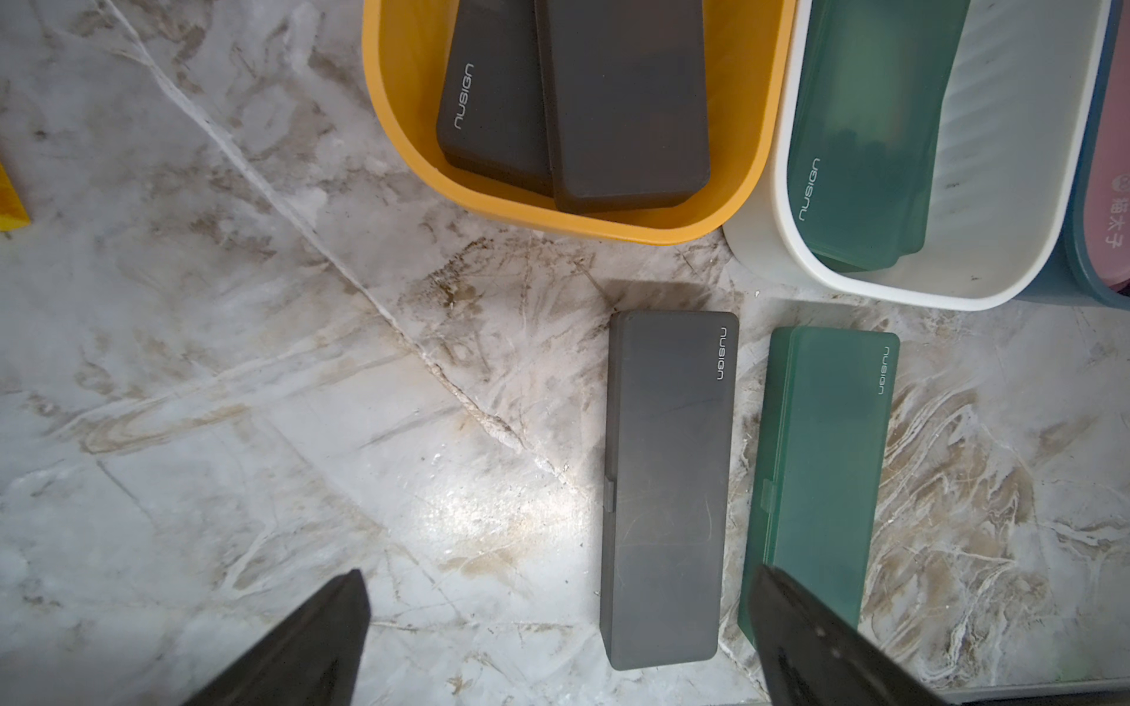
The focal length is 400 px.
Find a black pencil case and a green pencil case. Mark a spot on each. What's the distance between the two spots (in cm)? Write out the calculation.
Black pencil case: pixel (666, 489), depth ≈ 22.0 cm
Green pencil case: pixel (819, 478), depth ≈ 23.7 cm
Gap across the image ≈ 9.6 cm
Depth gap = 23.7 - 22.0 = 1.7 cm
Total distance = sqrt(gap across the image^2 + depth gap^2) = sqrt(9.6^2 + 1.7^2) = 9.7 cm
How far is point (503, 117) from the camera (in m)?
0.18
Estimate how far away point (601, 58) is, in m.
0.16
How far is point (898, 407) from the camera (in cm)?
27.1
